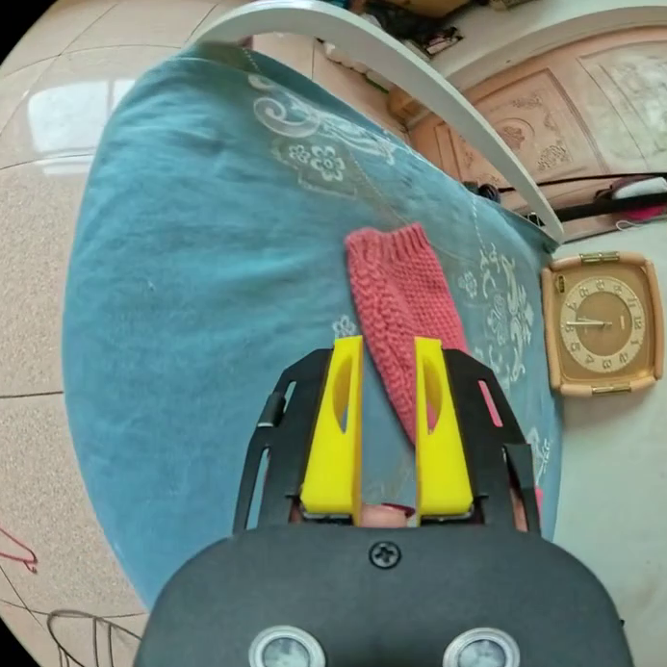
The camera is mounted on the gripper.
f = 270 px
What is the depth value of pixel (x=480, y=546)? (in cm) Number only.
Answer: 4
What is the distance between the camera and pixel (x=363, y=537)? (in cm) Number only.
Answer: 5
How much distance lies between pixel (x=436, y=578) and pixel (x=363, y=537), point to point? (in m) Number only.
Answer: 0.02
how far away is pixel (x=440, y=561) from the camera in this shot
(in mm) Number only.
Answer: 40
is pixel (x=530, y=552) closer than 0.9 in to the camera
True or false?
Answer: False
